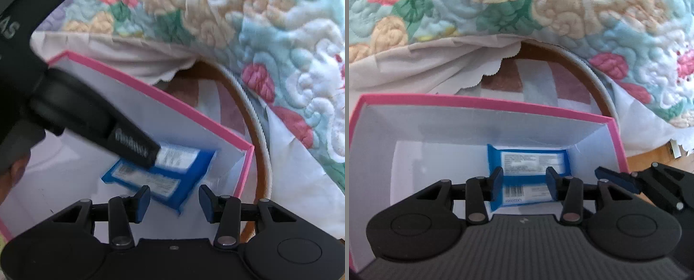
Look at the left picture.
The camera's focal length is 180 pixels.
pixel (54, 62)/pixel (125, 275) farther from lens: pixel (54, 62)
pixel (249, 62) range from camera: 6 inches
closer one (pixel (192, 23), pixel (49, 187)): pixel (192, 23)
pixel (44, 204) z distance from camera: 7 inches
pixel (58, 180) depth value: 8 inches
